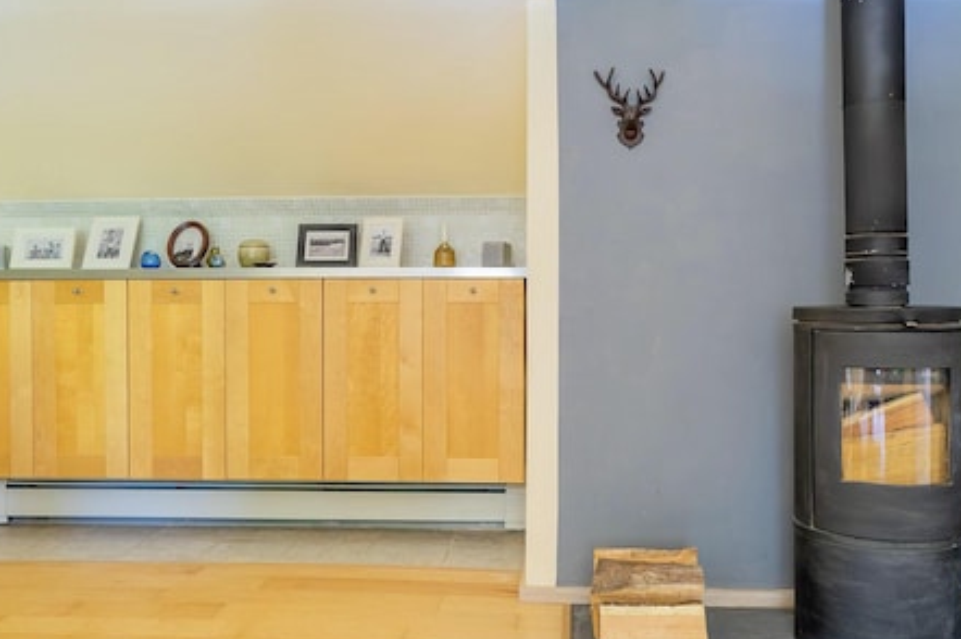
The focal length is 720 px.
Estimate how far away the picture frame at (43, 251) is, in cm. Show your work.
Edges: (10, 248), (75, 248)
Physical span ≈ 29.6 cm
Span in the image = 75 - 10 = 65 px
Distance = focal length * physical span / span in the image = 720 * 29.6 / 65 = 327.9 cm
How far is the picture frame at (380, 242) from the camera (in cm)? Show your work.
Edges: (380, 216), (380, 267)
Physical span ≈ 23.0 cm
Span in the image = 267 - 216 = 51 px
Distance = focal length * physical span / span in the image = 720 * 23.0 / 51 = 324.7 cm
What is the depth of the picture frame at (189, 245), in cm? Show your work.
Edges: (188, 219), (188, 267)
Physical span ≈ 21.7 cm
Span in the image = 267 - 219 = 48 px
Distance = focal length * physical span / span in the image = 720 * 21.7 / 48 = 325.5 cm
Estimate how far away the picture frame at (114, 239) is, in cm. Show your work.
Edges: (85, 242), (137, 242)
Physical span ≈ 23.3 cm
Span in the image = 137 - 85 = 52 px
Distance = focal length * physical span / span in the image = 720 * 23.3 / 52 = 322.6 cm
